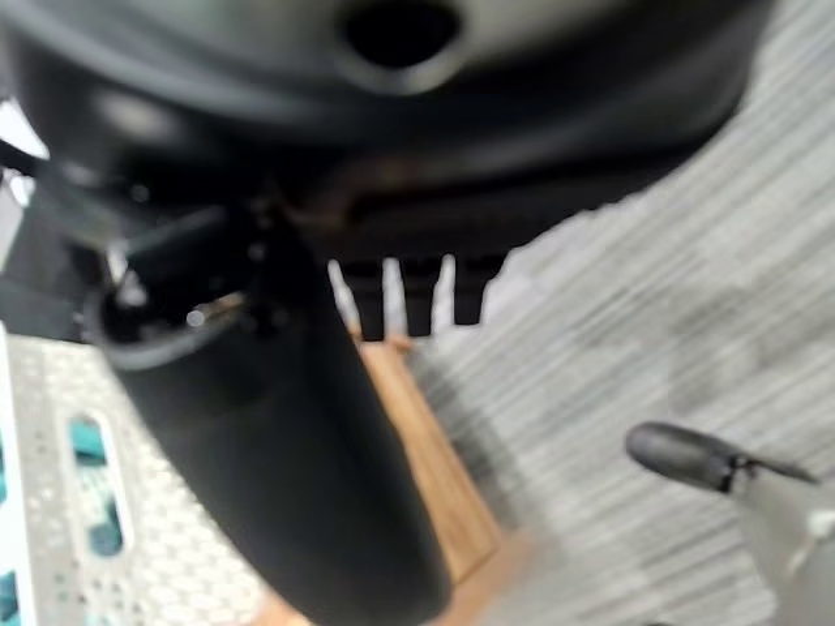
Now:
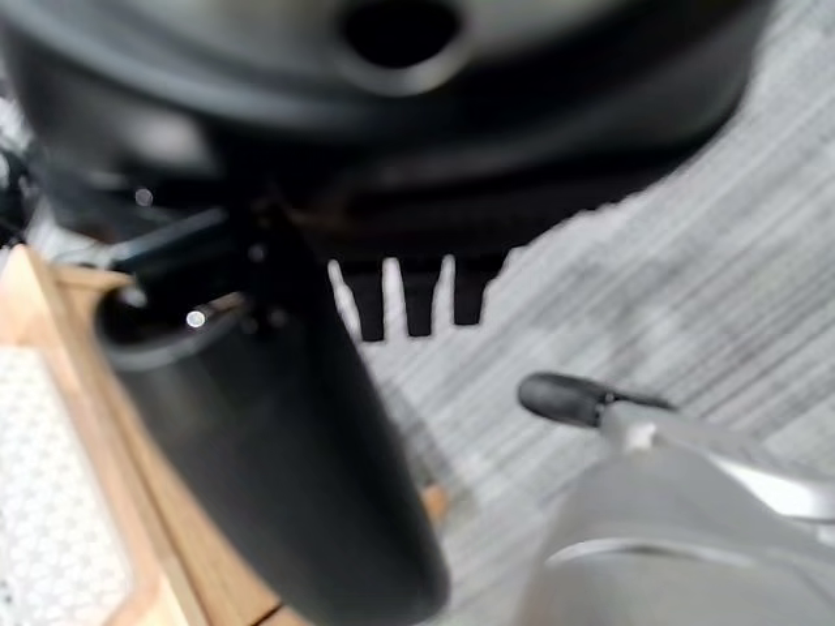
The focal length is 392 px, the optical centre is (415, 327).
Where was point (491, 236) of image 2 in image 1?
on the gripper
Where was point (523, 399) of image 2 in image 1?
[633, 449]
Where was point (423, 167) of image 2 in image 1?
on the gripper
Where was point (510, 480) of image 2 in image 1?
[606, 532]
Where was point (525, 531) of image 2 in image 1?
[619, 590]
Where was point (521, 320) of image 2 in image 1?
[630, 361]
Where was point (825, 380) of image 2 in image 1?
out of view
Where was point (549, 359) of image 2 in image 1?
[662, 407]
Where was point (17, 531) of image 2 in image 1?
[180, 543]
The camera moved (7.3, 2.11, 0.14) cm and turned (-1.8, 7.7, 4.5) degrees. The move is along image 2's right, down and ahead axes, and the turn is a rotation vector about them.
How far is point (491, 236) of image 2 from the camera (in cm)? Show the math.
Match in image 1: it moves with the camera, so can't triangulate
Depth by eye ~ 7.2 cm
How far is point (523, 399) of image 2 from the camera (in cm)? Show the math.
Match in image 1: (633, 449)
Lens distortion: small
Without the rotation = (633, 449) rotated by (1.8, -7.7, -4.5) degrees = (575, 414)
Parallax in x = 575 - 523 = 52 px
Pixels from centre = 575 - 415 = 160 px
Depth = (focal length * move right - pixels from centre * move ahead) / parallax = (392 * 7.3 - 160 * 0.14) / 52 = (2861.6 - 22.4) / 52 = 2839.2 / 52 = 54.6 cm
